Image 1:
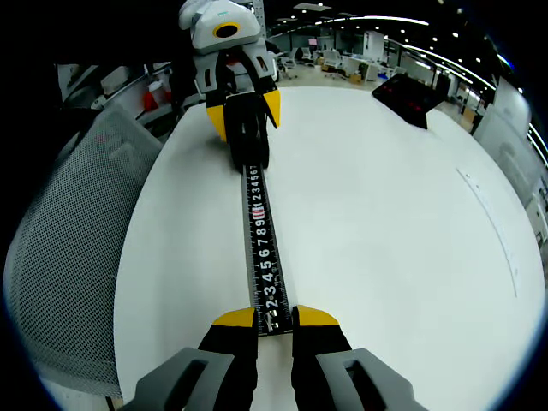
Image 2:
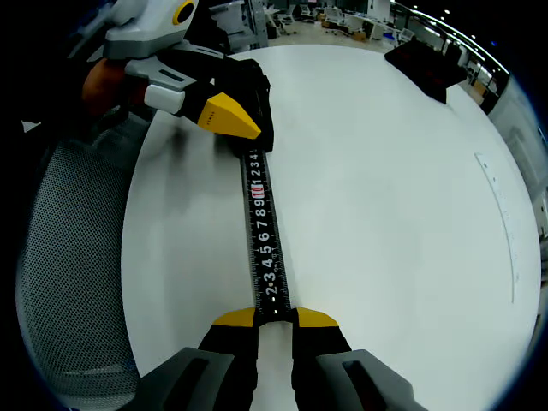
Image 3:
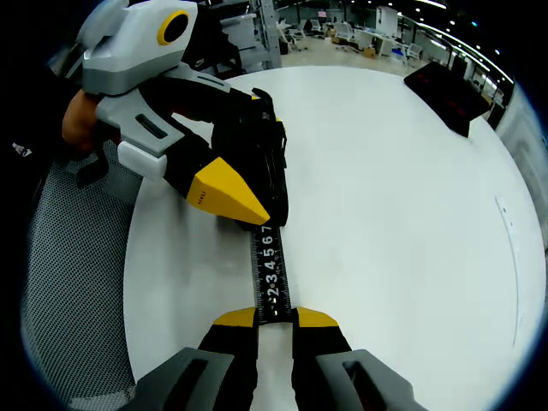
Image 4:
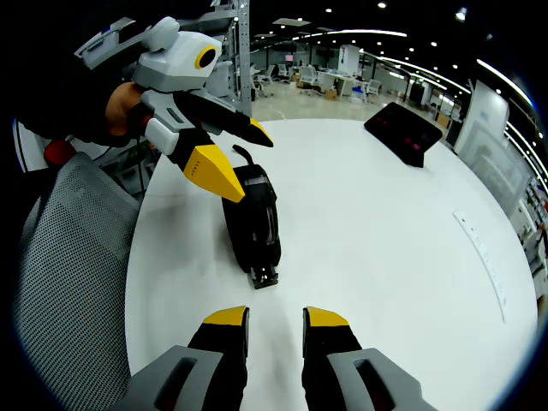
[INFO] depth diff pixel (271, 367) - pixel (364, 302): -3.8 cm.
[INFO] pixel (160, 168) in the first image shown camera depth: 24.7 cm.
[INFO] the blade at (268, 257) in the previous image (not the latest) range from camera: 11.9 cm.
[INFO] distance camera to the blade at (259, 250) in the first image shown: 14.1 cm.
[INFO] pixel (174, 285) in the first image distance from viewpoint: 13.7 cm.
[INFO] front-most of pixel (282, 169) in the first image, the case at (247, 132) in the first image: The case at (247, 132) in the first image.
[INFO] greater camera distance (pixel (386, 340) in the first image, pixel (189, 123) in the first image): Pixel (189, 123) in the first image.
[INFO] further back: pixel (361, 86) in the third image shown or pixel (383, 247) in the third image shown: Pixel (361, 86) in the third image shown.
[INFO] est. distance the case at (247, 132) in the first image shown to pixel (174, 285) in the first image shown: 17.0 cm.
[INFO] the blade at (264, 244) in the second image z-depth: 11.9 cm.
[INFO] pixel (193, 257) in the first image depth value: 15.4 cm.
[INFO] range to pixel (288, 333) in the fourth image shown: 14.3 cm.
